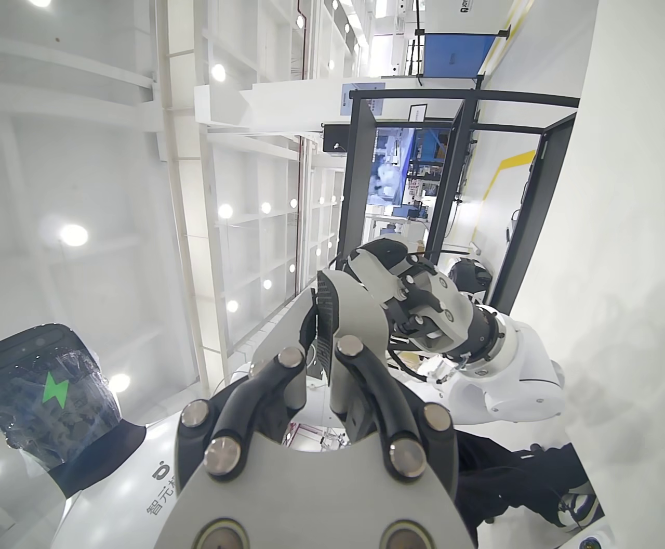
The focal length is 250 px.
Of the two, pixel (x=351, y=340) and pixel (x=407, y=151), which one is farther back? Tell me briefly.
Pixel (x=407, y=151), I'd say.
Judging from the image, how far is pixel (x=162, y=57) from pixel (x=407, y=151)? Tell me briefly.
Just about 3.04 m.
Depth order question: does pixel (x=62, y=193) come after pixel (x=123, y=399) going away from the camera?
no
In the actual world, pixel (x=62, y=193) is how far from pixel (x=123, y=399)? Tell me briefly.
That's roughly 2.16 m.
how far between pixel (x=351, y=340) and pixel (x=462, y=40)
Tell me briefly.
Around 3.78 m.
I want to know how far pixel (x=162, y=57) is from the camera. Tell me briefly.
2.45 m from the camera.
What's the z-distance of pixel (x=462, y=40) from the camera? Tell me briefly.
The depth is 2.51 m.
